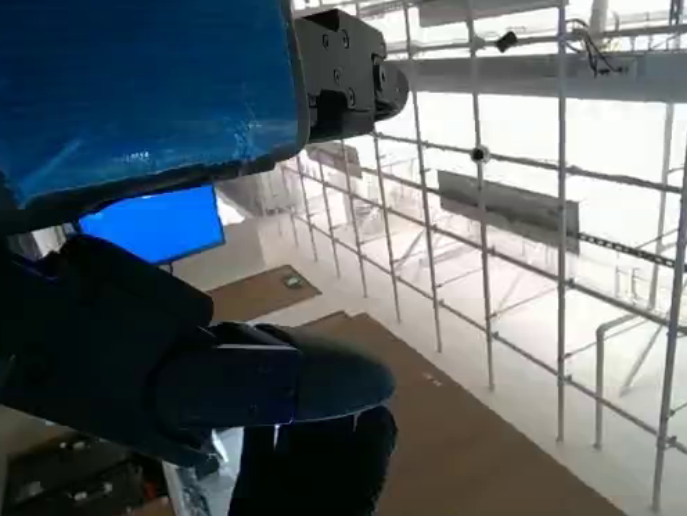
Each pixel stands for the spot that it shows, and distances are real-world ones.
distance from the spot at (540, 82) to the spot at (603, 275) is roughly 1.01 metres
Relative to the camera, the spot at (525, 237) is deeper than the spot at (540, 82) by 0.49 metres.
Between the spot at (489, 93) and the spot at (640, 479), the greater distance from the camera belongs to the spot at (489, 93).
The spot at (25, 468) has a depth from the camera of 2.66 metres.
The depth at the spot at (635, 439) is 2.66 metres.
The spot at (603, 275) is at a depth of 2.82 metres.
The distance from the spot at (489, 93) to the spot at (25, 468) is 3.09 metres.
